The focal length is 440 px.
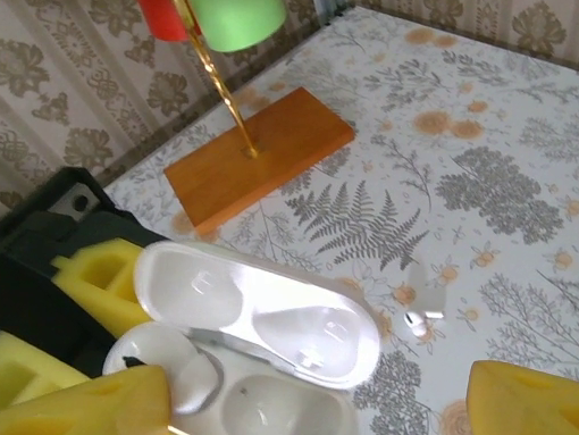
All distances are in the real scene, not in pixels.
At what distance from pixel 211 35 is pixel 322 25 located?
43.0 cm

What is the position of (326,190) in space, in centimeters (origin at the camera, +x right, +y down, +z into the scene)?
(4.1, -3.0, 48.9)

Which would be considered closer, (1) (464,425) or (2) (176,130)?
(1) (464,425)

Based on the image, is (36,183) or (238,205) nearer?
(238,205)

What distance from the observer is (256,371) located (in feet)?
0.317

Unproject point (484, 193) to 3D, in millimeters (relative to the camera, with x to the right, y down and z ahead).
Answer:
(192, -24, 425)

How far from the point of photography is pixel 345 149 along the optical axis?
51.9cm

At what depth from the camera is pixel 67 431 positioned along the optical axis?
72mm

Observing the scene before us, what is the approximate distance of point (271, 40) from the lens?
74.2 centimetres

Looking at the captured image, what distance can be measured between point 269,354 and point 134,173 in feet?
1.835

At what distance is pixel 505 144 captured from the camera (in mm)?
453

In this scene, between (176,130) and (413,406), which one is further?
(176,130)

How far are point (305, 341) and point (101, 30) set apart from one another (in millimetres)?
608

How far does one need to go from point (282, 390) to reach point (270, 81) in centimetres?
60.5

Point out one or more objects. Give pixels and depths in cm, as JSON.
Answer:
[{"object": "loose earbud", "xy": [416, 320], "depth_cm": 35.8}]

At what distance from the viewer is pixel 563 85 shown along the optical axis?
18.88 inches

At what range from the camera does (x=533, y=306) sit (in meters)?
0.347

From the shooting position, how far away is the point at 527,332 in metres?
0.337
